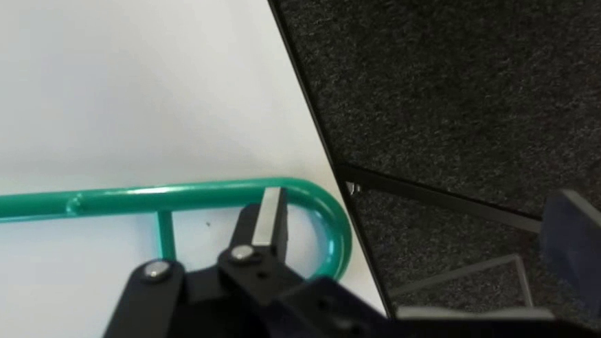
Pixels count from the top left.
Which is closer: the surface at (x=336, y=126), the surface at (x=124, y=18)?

surface at (x=124, y=18)

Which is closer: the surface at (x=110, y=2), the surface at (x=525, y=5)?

surface at (x=110, y=2)

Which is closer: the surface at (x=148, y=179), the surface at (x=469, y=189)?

surface at (x=148, y=179)

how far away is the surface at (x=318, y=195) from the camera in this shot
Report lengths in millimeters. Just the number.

157

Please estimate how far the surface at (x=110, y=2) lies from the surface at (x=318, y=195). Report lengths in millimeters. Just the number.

88

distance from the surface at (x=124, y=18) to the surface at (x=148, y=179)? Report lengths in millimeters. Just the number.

52

